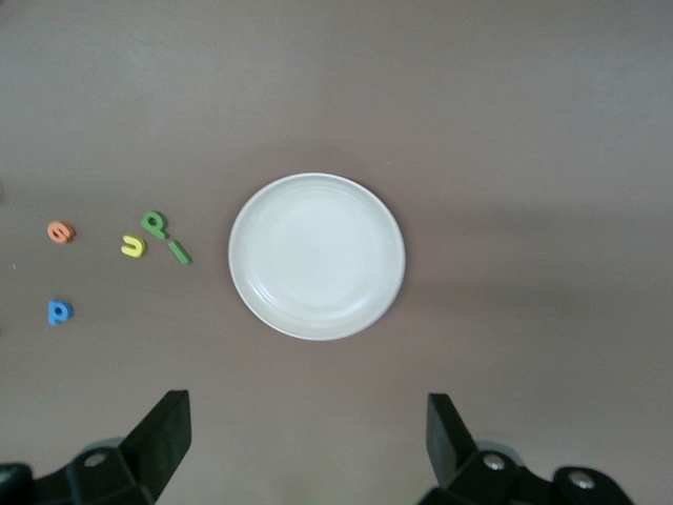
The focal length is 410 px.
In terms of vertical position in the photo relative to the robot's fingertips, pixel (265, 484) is further down.
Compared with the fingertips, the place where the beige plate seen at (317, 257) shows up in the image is higher.
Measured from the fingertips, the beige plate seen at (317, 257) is 325 mm away.
